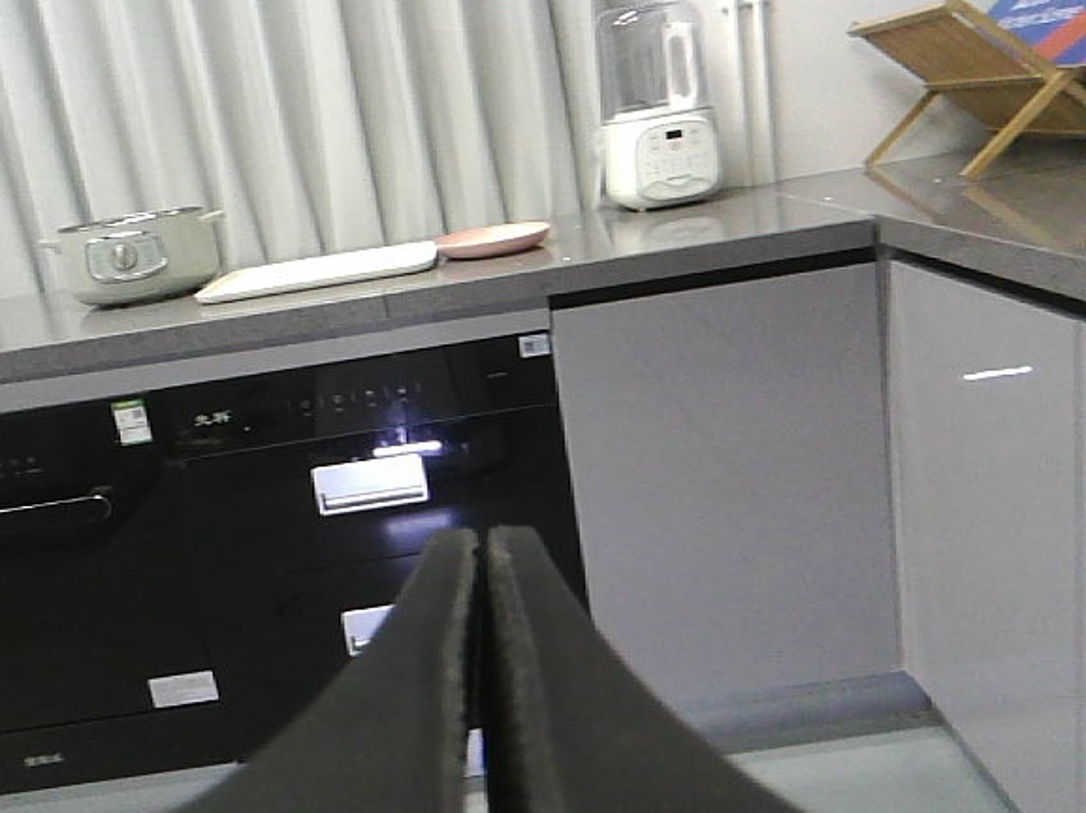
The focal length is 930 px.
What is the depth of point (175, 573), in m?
1.419
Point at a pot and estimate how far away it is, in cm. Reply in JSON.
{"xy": [138, 256], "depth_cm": 150.1}
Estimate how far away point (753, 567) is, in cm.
143.5
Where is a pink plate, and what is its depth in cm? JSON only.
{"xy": [503, 238], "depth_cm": 145.7}
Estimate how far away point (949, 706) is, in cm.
133.3
